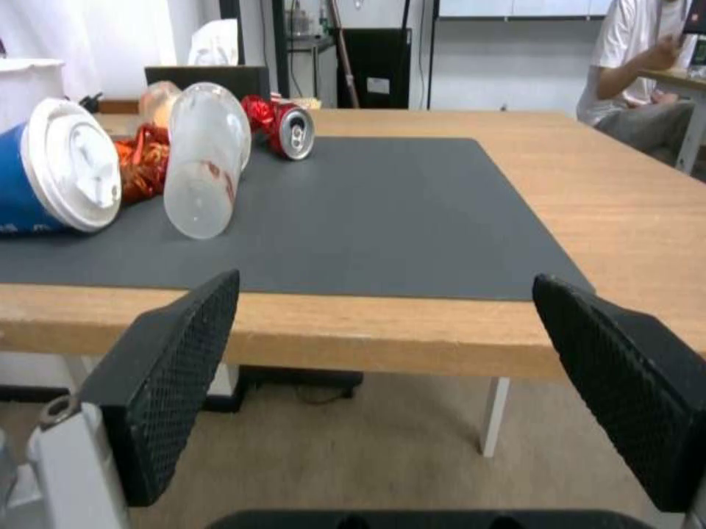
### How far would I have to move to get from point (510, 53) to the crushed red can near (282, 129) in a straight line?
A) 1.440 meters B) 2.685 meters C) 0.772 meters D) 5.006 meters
B

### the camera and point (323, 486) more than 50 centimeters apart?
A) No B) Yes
B

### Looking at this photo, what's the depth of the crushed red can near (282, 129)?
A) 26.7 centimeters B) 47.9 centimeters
B

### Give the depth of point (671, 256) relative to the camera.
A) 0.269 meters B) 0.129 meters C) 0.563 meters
A

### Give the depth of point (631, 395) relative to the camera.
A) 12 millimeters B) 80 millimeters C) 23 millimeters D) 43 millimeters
B

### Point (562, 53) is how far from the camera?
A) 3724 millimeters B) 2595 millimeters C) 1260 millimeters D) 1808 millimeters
B

